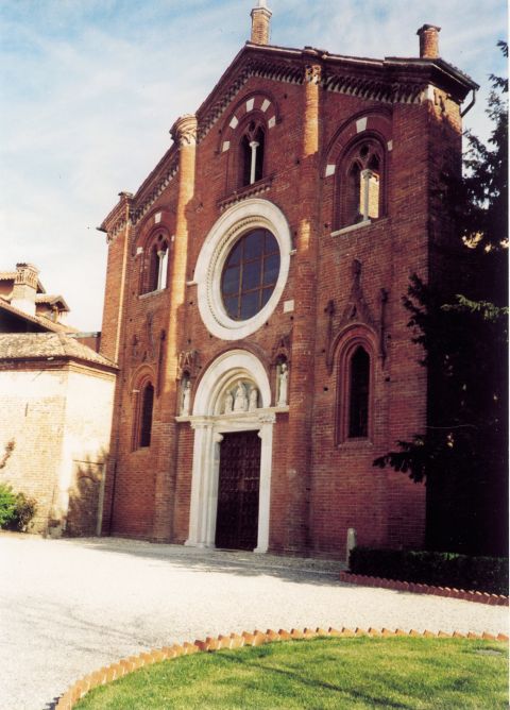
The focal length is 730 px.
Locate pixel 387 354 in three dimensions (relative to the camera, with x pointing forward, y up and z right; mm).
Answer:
(14906, 11, 2709)

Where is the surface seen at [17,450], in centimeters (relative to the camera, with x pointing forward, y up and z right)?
(2067, -270, -674)

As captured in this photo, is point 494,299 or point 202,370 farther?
point 202,370

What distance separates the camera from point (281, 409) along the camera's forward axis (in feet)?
55.5

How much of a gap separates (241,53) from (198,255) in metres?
5.77

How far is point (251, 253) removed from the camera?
770 inches

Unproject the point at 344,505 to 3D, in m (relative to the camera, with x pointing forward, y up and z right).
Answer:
(15.17, -3.13, 1.87)

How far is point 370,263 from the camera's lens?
15930 millimetres

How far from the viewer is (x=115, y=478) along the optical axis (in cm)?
2152

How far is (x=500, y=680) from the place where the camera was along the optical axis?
17.1 feet

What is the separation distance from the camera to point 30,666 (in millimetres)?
5852

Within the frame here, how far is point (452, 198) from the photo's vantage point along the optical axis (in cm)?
1180

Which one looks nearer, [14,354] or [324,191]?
[324,191]

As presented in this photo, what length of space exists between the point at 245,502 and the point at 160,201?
1000cm

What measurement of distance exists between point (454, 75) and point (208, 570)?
37.3 ft

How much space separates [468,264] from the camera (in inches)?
472

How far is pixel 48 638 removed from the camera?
22.9ft

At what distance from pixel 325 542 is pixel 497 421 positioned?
6.36 metres

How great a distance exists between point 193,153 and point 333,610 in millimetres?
16005

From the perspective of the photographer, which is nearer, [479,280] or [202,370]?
[479,280]

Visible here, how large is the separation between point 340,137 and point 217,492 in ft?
30.8

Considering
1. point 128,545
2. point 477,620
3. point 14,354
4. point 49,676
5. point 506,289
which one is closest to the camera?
point 49,676

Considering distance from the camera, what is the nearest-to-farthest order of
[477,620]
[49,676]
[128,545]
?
[49,676] < [477,620] < [128,545]
